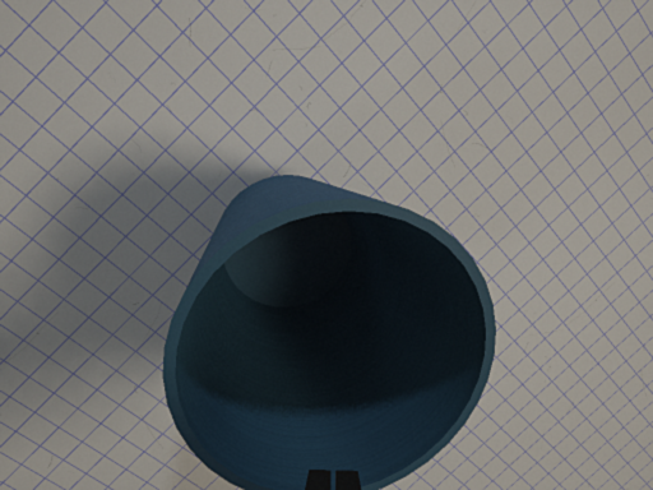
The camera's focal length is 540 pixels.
Input: Which object, the cup seen at (325, 338) or the point at (223, 472), has more distance to the camera?
A. the point at (223, 472) B. the cup seen at (325, 338)
Output: B
Input: If I'm looking through this camera, how far away is the point at (214, 363)?
A. 4.6 centimetres B. 7.1 centimetres C. 11.1 centimetres D. 17.4 centimetres
Output: D
Input: How far does the camera sit from the point at (49, 474)?
A. 17.0 centimetres B. 24.8 centimetres
Output: B
Input: need distance the cup seen at (325, 338) to the point at (223, 472)
A. 17.7 centimetres B. 3.8 centimetres C. 1.8 centimetres D. 8.2 centimetres
Output: D
Input: Need depth of the point at (305, 263) from the camera.
A. 100.5 centimetres B. 23.8 centimetres C. 48.9 centimetres
Output: B
Input: What is the distance between the camera and the point at (621, 121)?
A. 12.4 centimetres B. 3.0 centimetres C. 25.2 centimetres D. 6.1 centimetres
Output: C
Input: Work out how far the point at (350, 135) is from the camera's viewpoint.
A. 8.4 centimetres B. 22.8 centimetres C. 37.6 centimetres D. 13.9 centimetres
Output: B
